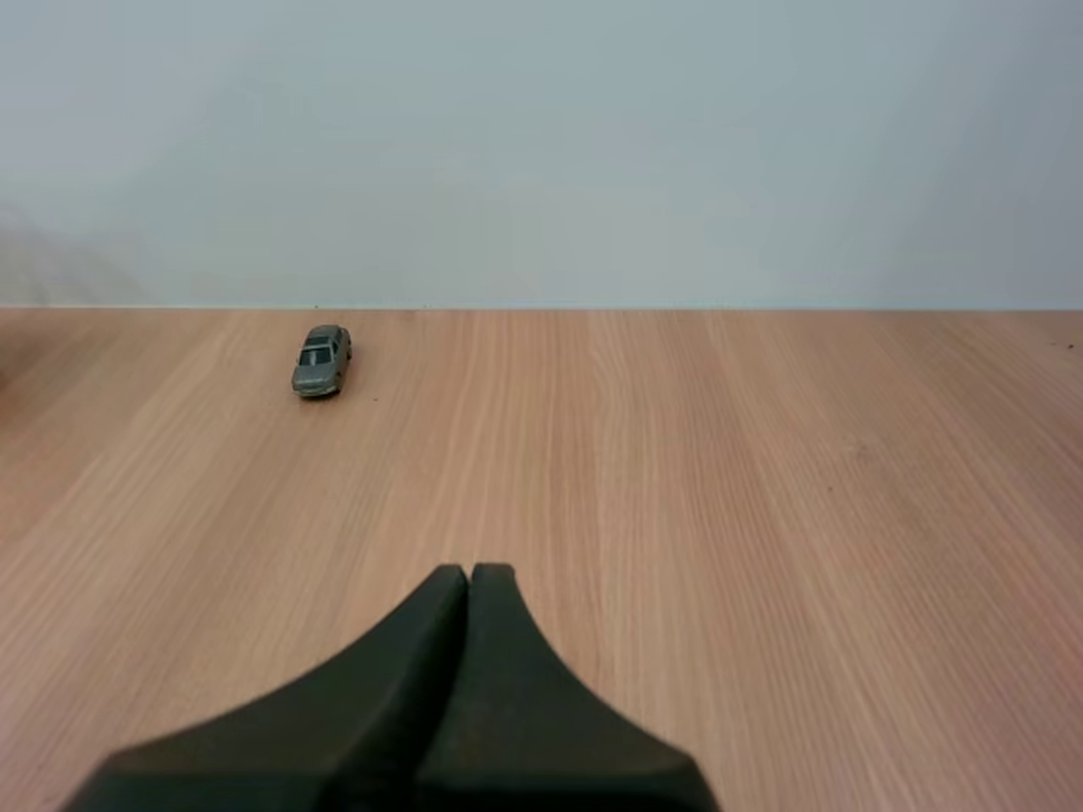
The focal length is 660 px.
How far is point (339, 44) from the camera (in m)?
0.388
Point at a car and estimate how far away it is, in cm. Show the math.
Location: (325, 356)
Opposite edges: (300, 355), (346, 369)
Apparent size = sqrt((346 - 300)**2 + (369 - 355)**2) = 48 px
Real size ~ 2.8 cm
Depth = focal length * real size / apparent size = 660 * 2.8 / 48 = 38.5 cm
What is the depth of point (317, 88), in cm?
40.3
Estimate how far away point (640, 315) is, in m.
0.481
